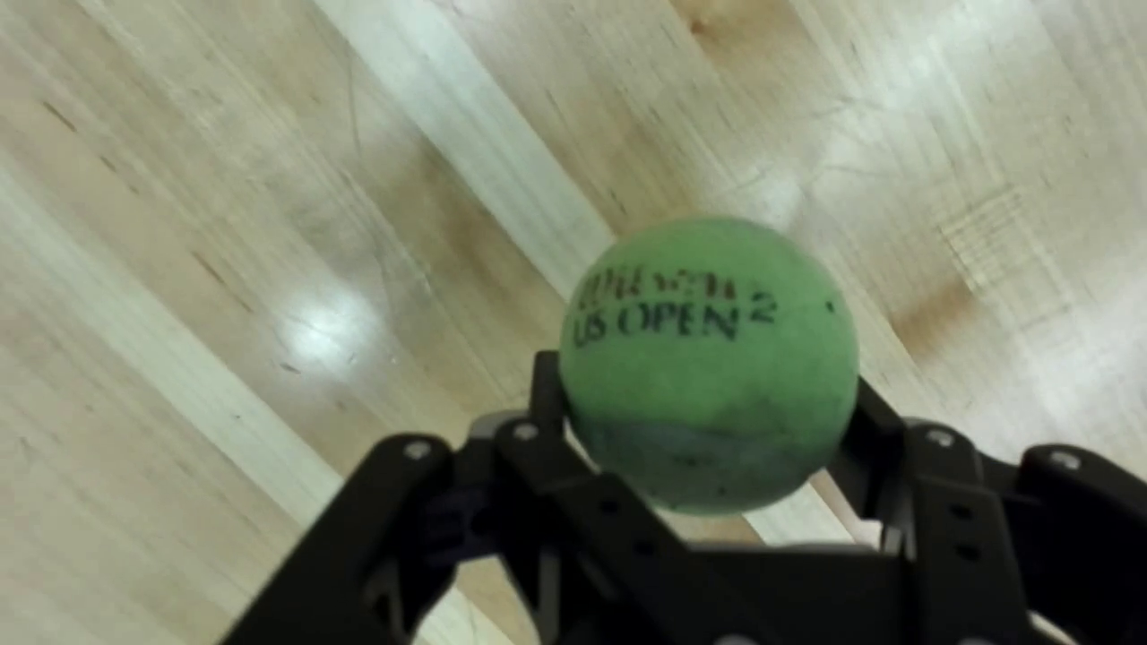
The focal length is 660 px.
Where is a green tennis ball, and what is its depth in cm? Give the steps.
Pixel: (708, 363)
Edge pixels: (558, 365), (858, 365)
Apparent span = 858 - 558 = 300 px
Actual span ≈ 5.9 cm
Distance = focal length · actual span / apparent span = 660 · 5.9 / 300 = 13.0 cm
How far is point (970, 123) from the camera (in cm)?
19.8
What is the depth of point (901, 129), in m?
0.20
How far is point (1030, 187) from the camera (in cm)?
20.4
